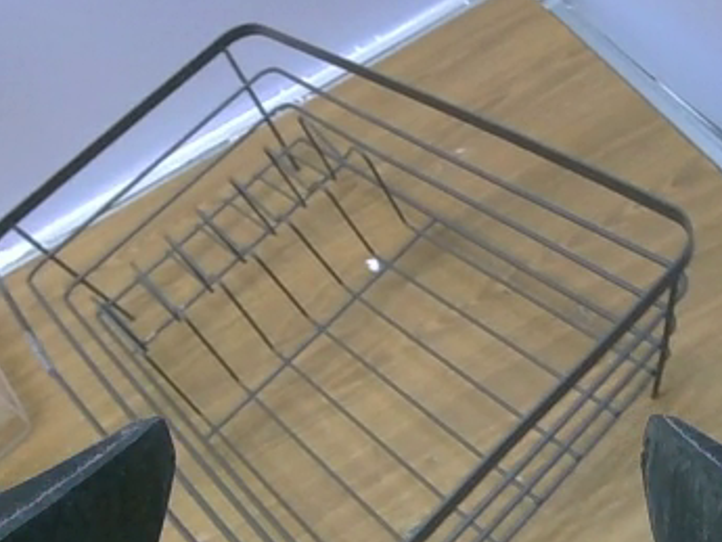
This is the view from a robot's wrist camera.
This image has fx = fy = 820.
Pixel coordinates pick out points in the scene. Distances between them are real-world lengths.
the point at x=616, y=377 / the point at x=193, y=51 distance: 469 mm
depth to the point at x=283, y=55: 755 mm
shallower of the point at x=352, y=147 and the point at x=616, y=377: the point at x=616, y=377
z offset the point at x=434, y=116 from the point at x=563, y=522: 247 mm
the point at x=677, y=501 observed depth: 122 mm
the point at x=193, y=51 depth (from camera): 728 mm
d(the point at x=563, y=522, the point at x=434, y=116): 354 mm
